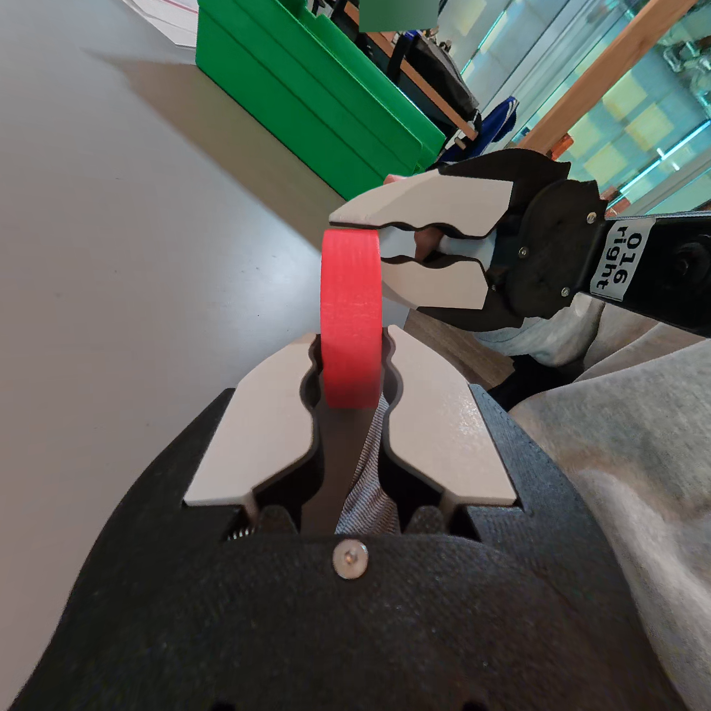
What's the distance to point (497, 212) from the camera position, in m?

0.153 meters

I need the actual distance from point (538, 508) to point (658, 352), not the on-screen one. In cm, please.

27.0 centimeters

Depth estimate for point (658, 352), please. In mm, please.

236 millimeters

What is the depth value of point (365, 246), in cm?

12.6 centimeters

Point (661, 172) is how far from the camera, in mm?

4091 millimeters

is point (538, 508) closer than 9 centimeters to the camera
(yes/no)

Yes

